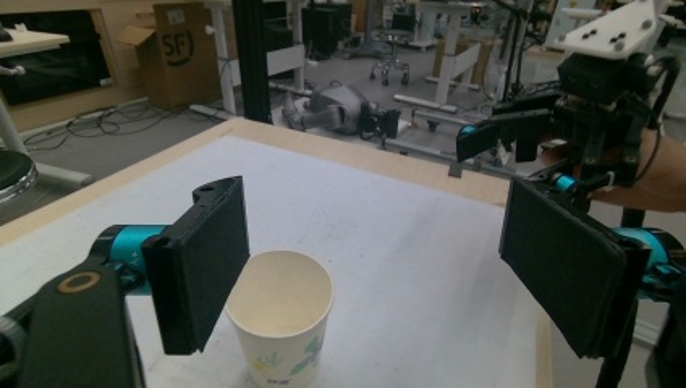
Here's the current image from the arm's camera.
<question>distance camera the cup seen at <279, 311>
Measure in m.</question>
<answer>0.26 metres</answer>
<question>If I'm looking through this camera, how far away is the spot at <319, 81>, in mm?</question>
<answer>3127 millimetres</answer>
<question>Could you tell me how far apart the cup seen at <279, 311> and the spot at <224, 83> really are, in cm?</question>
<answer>215 centimetres</answer>
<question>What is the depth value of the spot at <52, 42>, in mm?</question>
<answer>1249 millimetres</answer>
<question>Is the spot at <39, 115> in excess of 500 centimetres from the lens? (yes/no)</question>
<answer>no</answer>
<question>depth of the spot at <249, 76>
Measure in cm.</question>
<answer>134 centimetres</answer>
